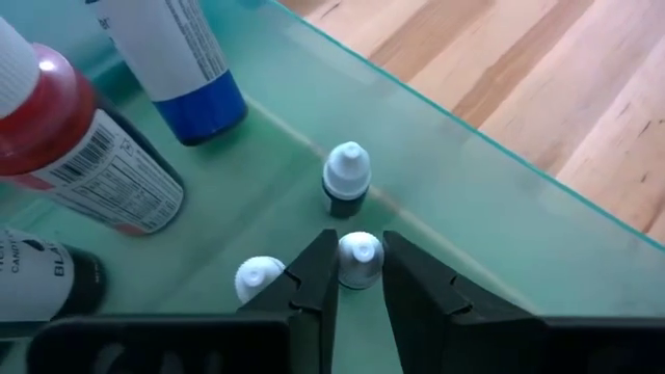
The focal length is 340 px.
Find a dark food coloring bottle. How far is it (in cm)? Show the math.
Pixel: (347, 172)
Edge pixels: (322, 179), (370, 179)
Apparent size = 370 - 322 = 48 px
Actual size ≈ 1.8 cm
Depth = focal length · actual size / apparent size = 340 · 1.8 / 48 = 12.8 cm
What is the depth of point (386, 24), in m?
0.197
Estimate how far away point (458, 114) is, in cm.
17.6
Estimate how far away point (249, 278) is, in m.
0.099
